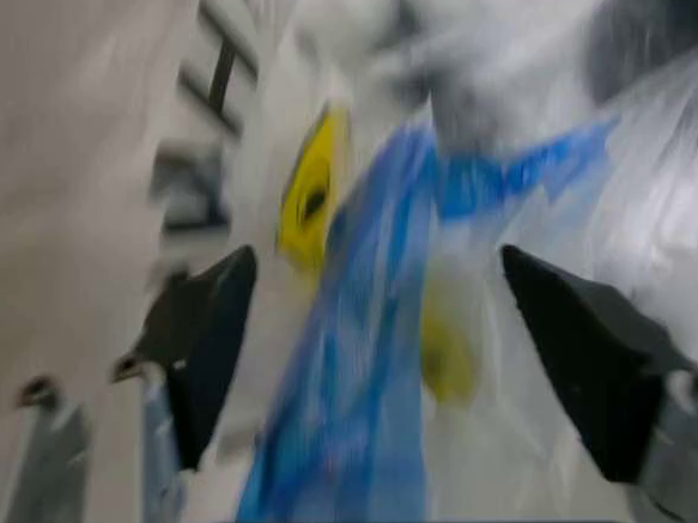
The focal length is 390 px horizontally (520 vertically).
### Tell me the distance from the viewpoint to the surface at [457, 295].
Roughly 22.3cm.

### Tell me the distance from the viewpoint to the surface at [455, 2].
Roughly 22.1cm.

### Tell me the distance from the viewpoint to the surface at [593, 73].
Roughly 20.2cm.

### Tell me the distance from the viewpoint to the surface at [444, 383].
Roughly 22.3cm.

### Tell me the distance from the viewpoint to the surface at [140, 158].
Roughly 29.4cm.

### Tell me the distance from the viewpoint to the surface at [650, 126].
Roughly 18.9cm.

